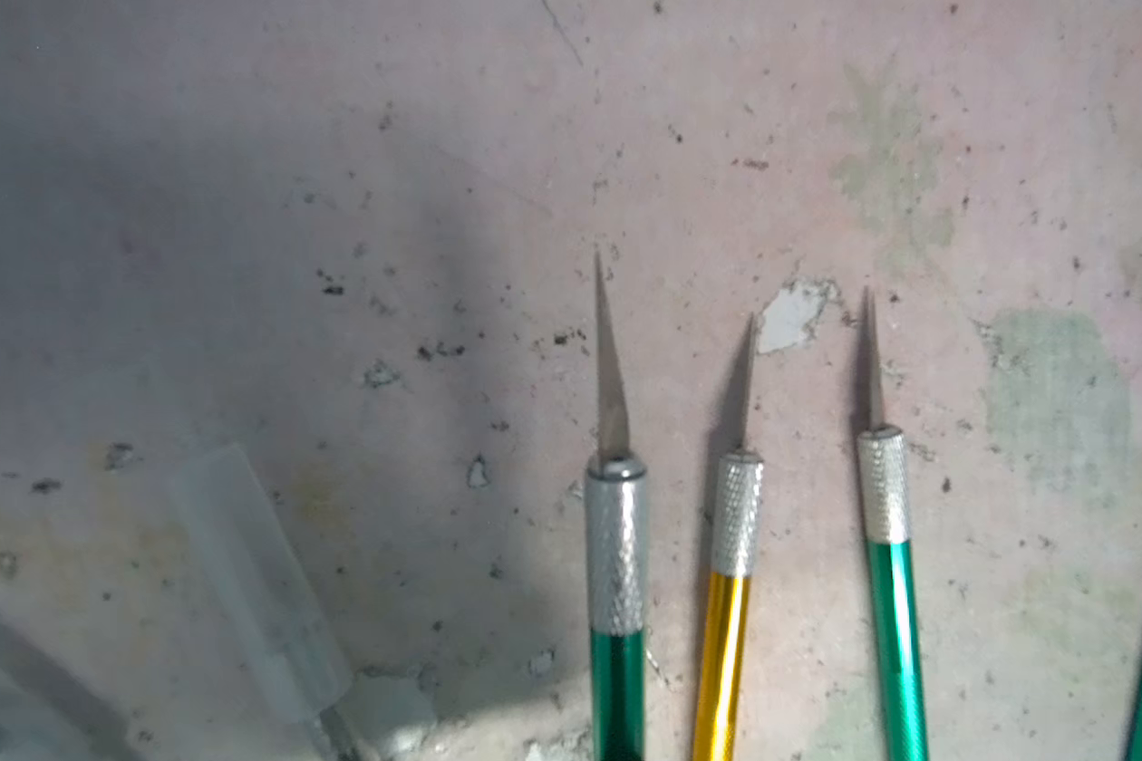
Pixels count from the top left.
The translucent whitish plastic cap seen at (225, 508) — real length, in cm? 4
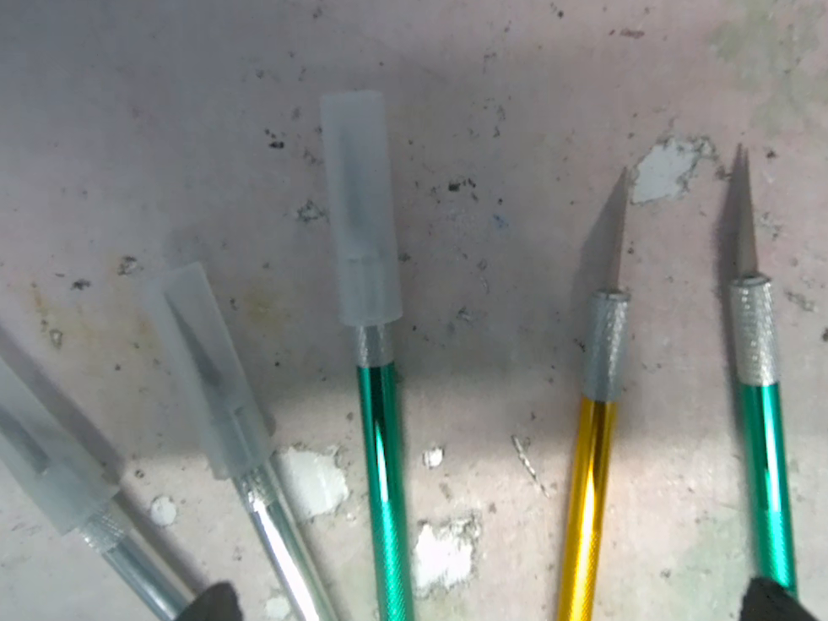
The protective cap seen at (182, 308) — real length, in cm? 4
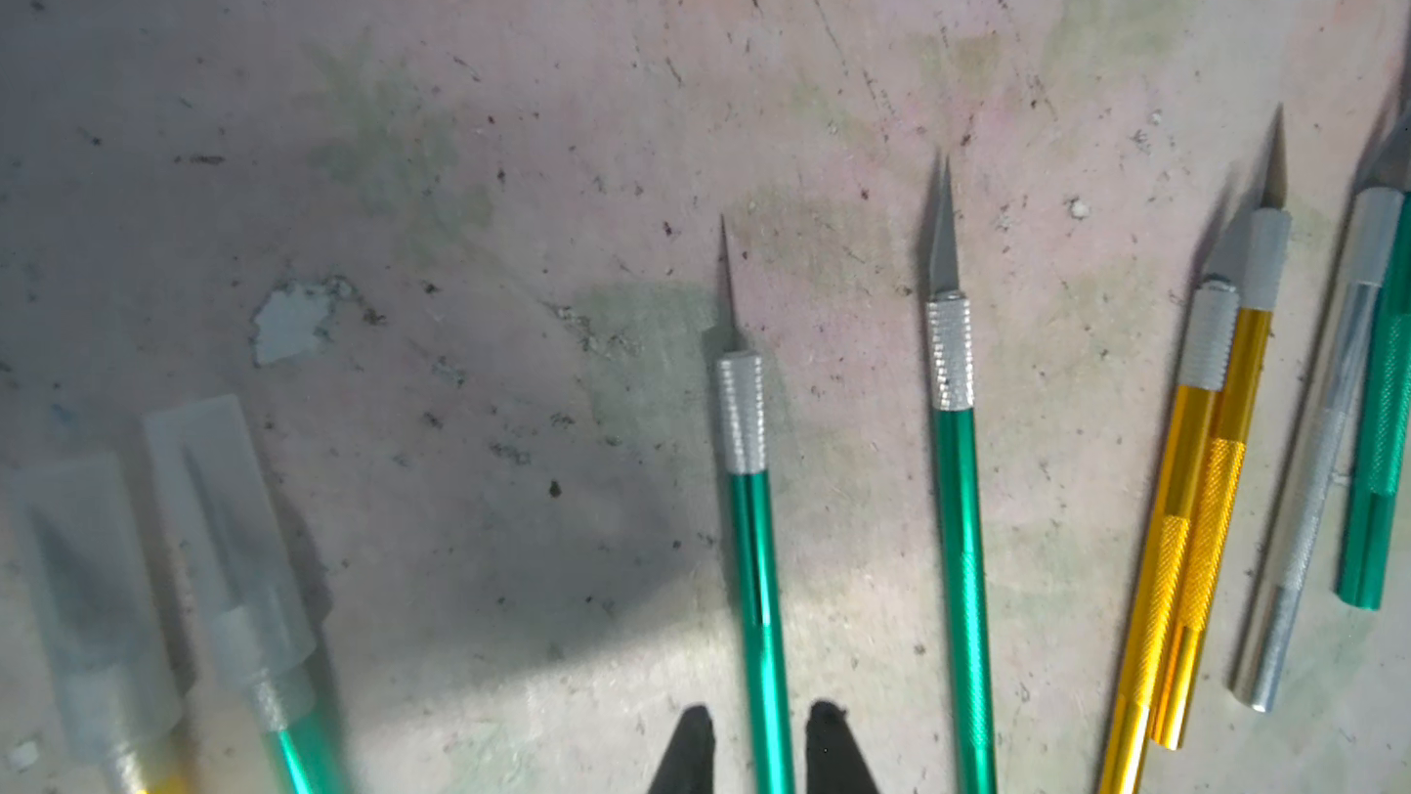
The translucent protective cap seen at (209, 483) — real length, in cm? 4
